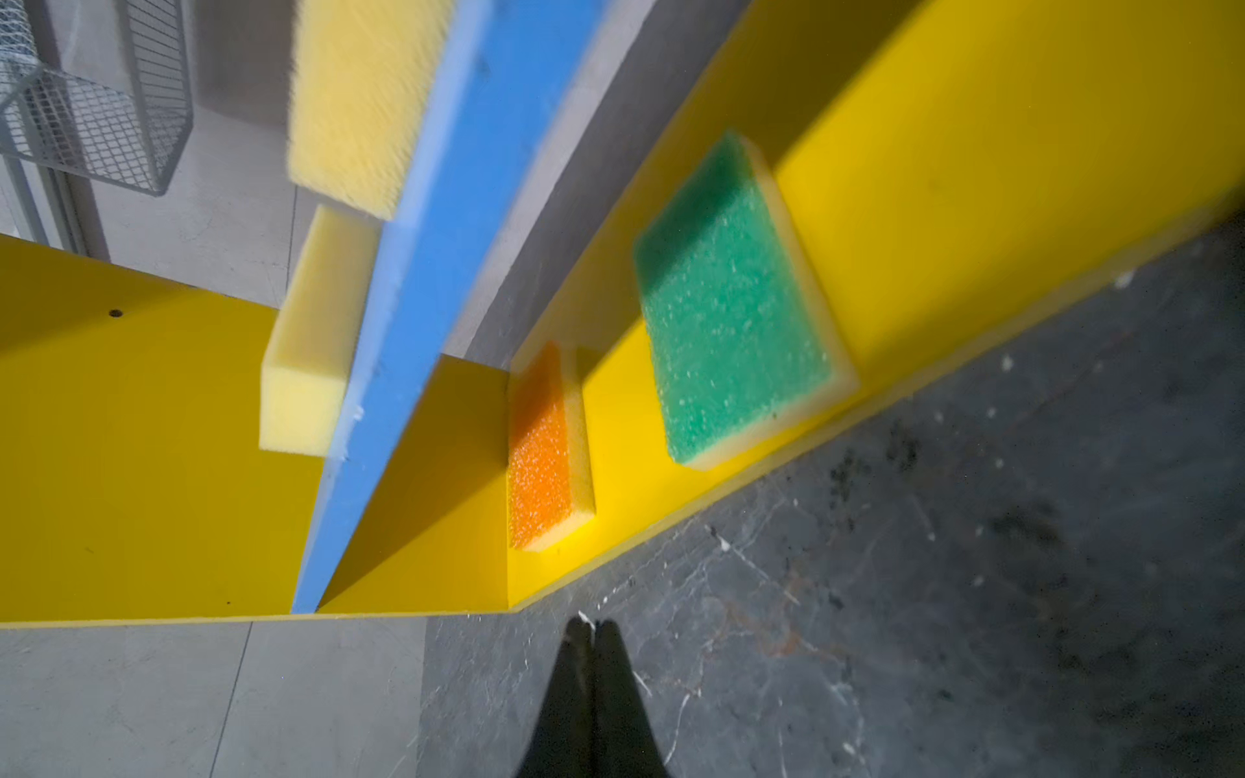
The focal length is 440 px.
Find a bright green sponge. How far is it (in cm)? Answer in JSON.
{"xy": [749, 358], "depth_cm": 14.9}
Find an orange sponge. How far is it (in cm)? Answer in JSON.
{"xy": [551, 509], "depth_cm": 24.9}
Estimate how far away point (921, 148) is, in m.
0.134
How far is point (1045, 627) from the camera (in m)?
0.101
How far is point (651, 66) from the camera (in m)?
0.321
